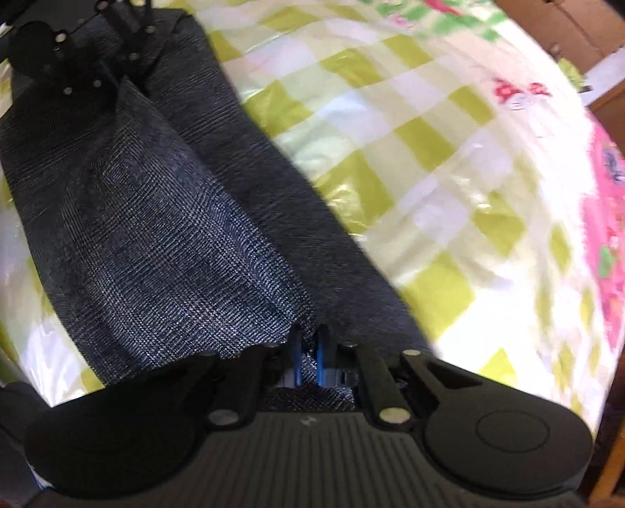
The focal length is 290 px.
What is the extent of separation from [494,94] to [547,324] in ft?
0.93

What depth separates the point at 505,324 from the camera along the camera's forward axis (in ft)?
0.63

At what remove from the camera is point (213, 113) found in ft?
0.60

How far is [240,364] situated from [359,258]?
0.379 feet

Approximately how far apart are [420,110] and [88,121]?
28.2cm

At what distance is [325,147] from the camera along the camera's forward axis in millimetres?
193

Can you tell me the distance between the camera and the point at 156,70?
177 mm

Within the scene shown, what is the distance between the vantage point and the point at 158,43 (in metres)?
0.17

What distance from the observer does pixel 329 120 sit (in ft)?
0.65

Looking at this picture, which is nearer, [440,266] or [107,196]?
[107,196]

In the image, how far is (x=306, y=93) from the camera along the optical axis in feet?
0.66

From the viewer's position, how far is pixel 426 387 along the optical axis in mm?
67

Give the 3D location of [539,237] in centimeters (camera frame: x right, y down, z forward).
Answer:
(22.7, -2.7, 22.4)

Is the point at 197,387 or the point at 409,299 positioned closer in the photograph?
the point at 197,387

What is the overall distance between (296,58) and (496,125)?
0.23 m

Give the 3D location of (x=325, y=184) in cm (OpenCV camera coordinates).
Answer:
(0.9, -5.3, 18.5)

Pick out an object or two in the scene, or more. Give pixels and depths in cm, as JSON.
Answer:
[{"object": "pants", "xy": [164, 218], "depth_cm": 13.1}, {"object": "tablecloth", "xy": [410, 148], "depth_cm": 21.1}]

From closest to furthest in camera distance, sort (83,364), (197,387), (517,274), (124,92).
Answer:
1. (197,387)
2. (83,364)
3. (124,92)
4. (517,274)
